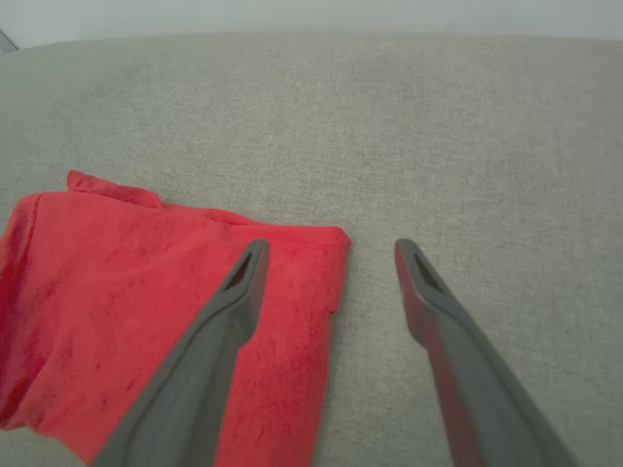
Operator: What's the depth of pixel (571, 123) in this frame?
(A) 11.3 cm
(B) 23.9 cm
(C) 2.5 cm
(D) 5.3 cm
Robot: B
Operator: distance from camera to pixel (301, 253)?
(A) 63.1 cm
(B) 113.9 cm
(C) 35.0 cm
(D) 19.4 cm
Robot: D
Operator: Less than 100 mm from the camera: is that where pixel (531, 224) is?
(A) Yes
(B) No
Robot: B
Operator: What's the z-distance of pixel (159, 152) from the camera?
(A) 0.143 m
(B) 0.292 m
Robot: B
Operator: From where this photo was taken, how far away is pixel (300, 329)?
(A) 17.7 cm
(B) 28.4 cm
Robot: A
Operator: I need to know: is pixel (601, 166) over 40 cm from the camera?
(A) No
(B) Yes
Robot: A
